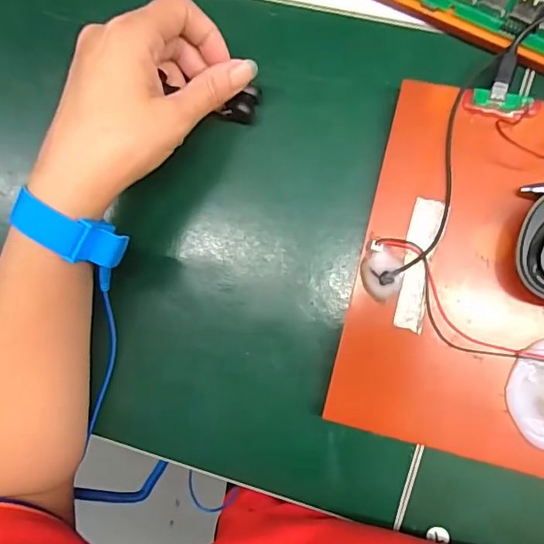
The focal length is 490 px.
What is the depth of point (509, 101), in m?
0.27
